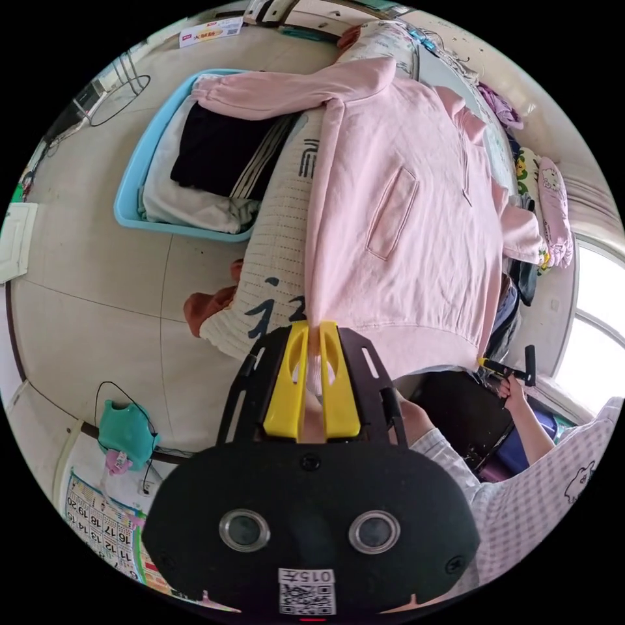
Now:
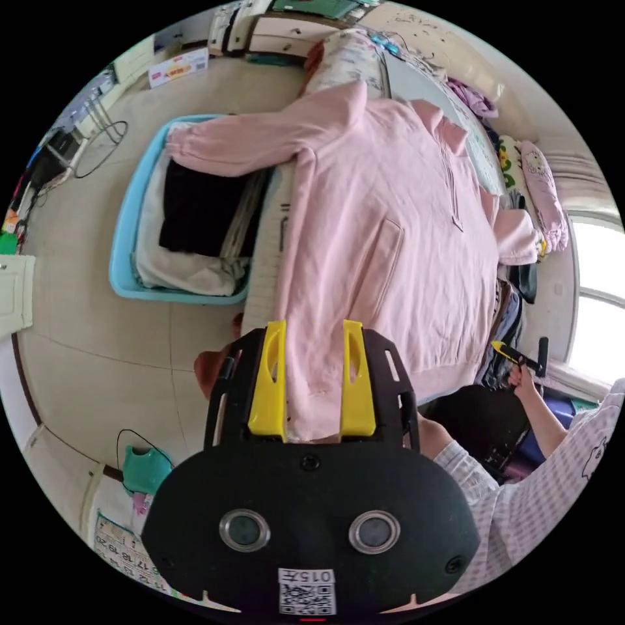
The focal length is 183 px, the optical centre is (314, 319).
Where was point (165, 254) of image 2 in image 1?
[174, 188]
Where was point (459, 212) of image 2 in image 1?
[469, 189]
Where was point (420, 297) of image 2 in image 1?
[429, 248]
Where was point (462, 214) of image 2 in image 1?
[472, 192]
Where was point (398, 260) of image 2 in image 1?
[413, 205]
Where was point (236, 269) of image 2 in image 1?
[243, 214]
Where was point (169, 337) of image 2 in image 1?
[162, 284]
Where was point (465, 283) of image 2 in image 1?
[470, 254]
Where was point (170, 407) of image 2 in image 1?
[155, 361]
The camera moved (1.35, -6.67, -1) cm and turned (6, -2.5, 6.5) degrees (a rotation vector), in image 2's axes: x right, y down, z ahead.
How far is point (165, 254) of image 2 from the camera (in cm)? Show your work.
In image 1: (174, 188)
Lens distortion: too large to triangulate
Depth ≈ 29.4 cm
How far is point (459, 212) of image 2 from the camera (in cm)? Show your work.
In image 1: (469, 189)
Lens distortion: too large to triangulate
Depth ≈ 28.1 cm
